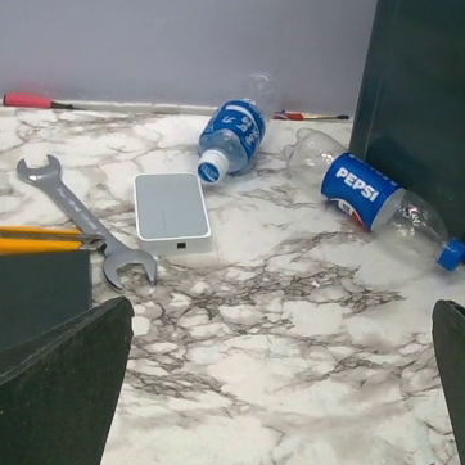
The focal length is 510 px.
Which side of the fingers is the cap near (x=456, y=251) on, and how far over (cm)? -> right: 15.9
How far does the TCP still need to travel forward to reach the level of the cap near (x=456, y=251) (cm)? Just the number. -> 24.0
